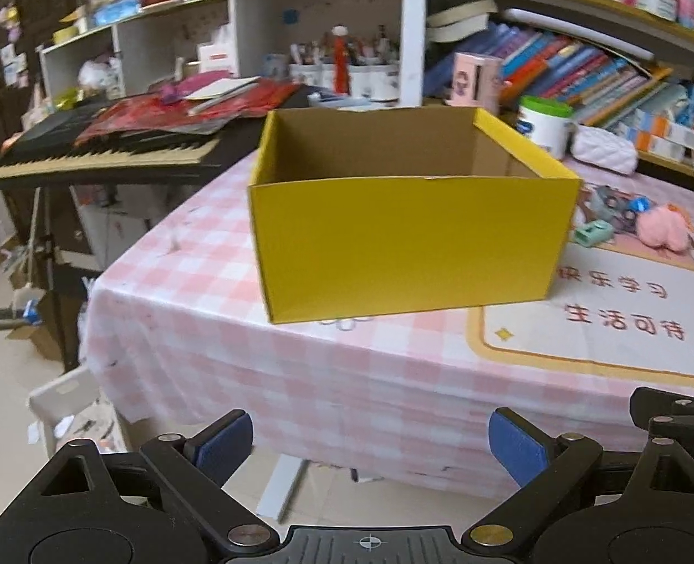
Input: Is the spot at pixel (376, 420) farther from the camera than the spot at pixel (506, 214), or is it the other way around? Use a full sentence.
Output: Comparing the spot at pixel (506, 214) and the spot at pixel (376, 420), the more distant object is the spot at pixel (376, 420).
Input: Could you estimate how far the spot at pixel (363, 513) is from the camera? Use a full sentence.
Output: Along the camera's viewing axis, the spot at pixel (363, 513) is 35.0 inches out.
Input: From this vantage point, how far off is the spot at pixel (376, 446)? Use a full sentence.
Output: Looking through the camera, the spot at pixel (376, 446) is about 14.6 inches away.
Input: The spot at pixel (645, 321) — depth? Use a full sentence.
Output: The scene depth at the spot at pixel (645, 321) is 12.4 inches.
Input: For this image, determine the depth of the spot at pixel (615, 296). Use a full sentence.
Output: Judging by eye, the spot at pixel (615, 296) is 13.6 inches from the camera.
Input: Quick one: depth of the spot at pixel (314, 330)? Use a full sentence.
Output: From where the picture was taken, the spot at pixel (314, 330) is about 12.5 inches away.
